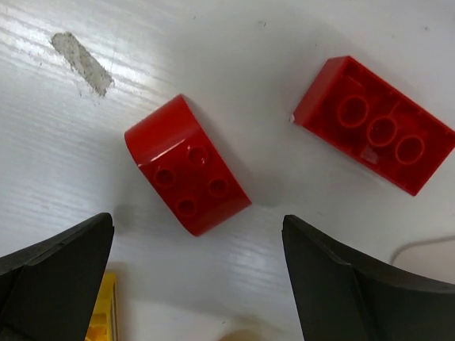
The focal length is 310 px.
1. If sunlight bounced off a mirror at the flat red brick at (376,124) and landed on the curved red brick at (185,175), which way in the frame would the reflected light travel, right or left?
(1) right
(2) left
2
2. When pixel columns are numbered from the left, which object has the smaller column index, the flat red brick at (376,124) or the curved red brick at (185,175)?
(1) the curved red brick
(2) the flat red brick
1
